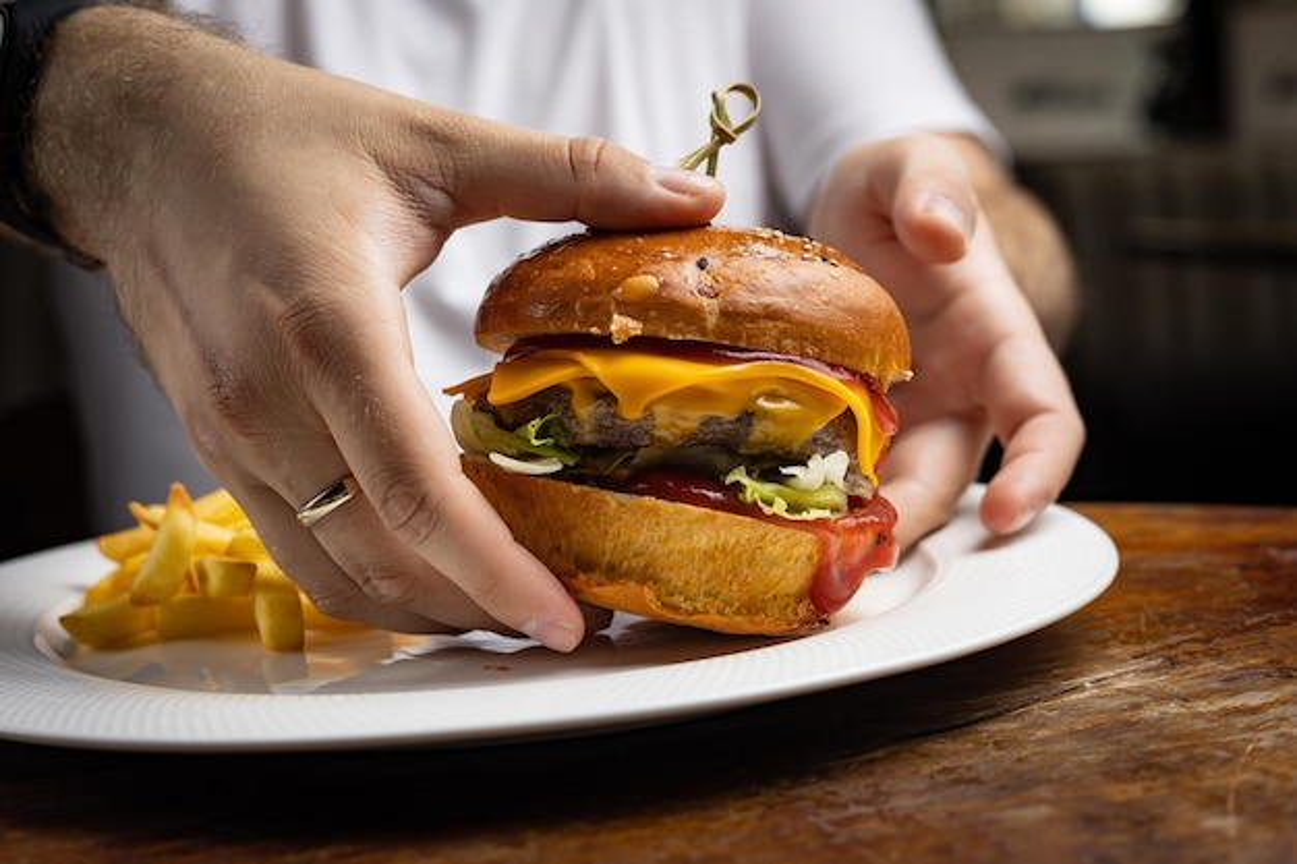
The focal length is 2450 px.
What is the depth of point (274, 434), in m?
0.578
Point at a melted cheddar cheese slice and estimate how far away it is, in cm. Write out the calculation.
Pixel: (699, 394)
Endpoints: (496, 369), (873, 419)
Size in pixels = √((873 - 496)² + (419 - 369)²) = 380 px
Actual size ≈ 9.2 cm
Depth = focal length · actual size / size in pixels = 2450 · 9.2 / 380 = 59.3 cm
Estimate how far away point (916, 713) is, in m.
0.548
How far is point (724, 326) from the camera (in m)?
0.589
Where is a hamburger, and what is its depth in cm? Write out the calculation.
Pixel: (690, 423)
Endpoints: (475, 336), (894, 510)
Size in pixels = √((894 - 475)² + (510 - 336)²) = 454 px
Actual size ≈ 11.1 cm
Depth = focal length · actual size / size in pixels = 2450 · 11.1 / 454 = 59.9 cm
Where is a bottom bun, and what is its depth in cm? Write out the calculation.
Pixel: (661, 556)
Endpoints: (467, 473), (827, 618)
Size in pixels = √((827 - 467)² + (618 - 473)²) = 388 px
Actual size ≈ 9.4 cm
Depth = focal length · actual size / size in pixels = 2450 · 9.4 / 388 = 59.4 cm
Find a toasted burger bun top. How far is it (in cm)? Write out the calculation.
Pixel: (703, 297)
Endpoints: (492, 284), (898, 309)
Size in pixels = √((898 - 492)² + (309 - 284)²) = 407 px
Actual size ≈ 9.9 cm
Depth = focal length · actual size / size in pixels = 2450 · 9.9 / 407 = 59.6 cm
